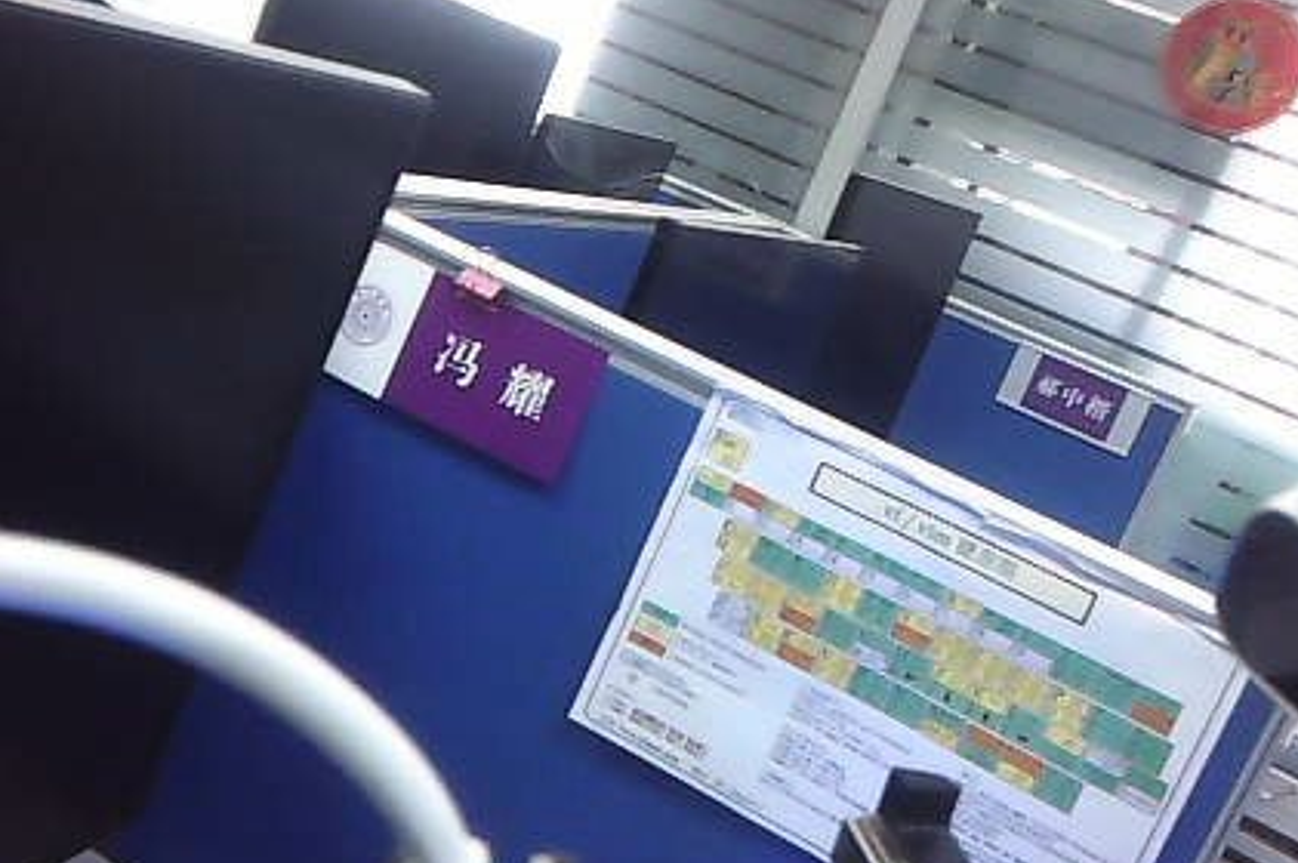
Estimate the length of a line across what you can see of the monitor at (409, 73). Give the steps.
Physical size ≈ 28.2 cm
Edge pixels: (263, 12), (532, 126)
Size in pixels = √((532 - 263)² + (126 - 12)²) = 292 px
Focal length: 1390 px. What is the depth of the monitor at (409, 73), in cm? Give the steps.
Distance = focal length × physical size / size in pixels = 1390 × 28.2 / 292 = 134.2 cm
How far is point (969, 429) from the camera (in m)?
1.855
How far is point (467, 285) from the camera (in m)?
0.791
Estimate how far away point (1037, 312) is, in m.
1.889
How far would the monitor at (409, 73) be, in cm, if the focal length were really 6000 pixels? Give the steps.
Distance = focal length × physical size / size in pixels = 6000 × 28.2 / 292 = 579.5 cm
